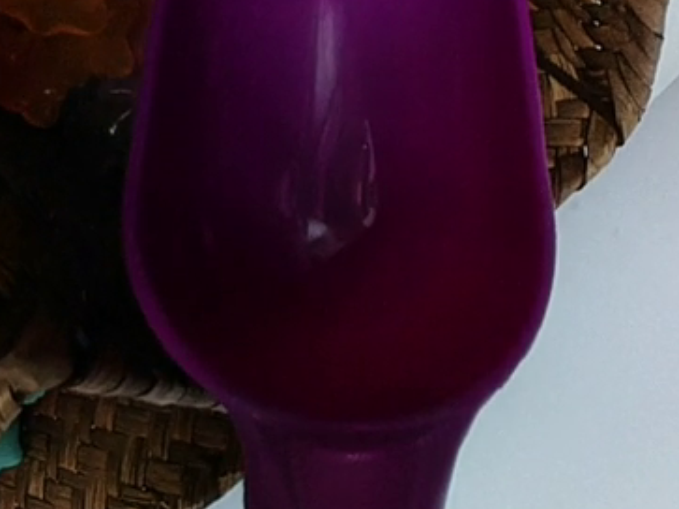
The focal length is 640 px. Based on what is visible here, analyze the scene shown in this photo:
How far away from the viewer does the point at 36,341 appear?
0.075m

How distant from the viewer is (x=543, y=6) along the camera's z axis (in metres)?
0.128

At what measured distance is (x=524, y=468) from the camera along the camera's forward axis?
41.7 cm

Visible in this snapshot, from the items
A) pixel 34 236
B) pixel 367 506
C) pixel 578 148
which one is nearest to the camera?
pixel 367 506

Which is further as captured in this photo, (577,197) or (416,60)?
(577,197)

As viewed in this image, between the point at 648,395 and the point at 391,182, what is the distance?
0.387 meters

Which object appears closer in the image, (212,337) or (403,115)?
(212,337)

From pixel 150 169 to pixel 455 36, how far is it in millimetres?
49

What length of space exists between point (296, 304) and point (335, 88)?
1.33 inches

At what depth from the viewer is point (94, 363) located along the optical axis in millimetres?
85

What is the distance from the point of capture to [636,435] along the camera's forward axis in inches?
15.66

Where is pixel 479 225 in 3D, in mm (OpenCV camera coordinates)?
(19, -4, 86)

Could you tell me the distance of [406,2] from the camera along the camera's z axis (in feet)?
0.312

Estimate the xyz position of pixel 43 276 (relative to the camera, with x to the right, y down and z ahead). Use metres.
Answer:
(-0.041, 0.003, 0.084)

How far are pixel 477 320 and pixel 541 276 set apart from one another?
10mm

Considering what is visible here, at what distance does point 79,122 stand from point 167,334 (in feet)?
0.228

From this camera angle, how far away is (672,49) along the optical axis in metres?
0.389

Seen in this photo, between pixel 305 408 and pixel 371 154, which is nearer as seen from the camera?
pixel 305 408

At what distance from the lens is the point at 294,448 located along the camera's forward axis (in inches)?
2.53

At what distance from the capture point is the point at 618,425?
1.325ft

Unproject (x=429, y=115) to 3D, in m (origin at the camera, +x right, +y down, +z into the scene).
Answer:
(0.013, -0.021, 0.093)

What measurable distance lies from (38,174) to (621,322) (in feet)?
1.349

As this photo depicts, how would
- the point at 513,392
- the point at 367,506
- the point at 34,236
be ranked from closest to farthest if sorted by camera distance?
the point at 367,506 → the point at 34,236 → the point at 513,392
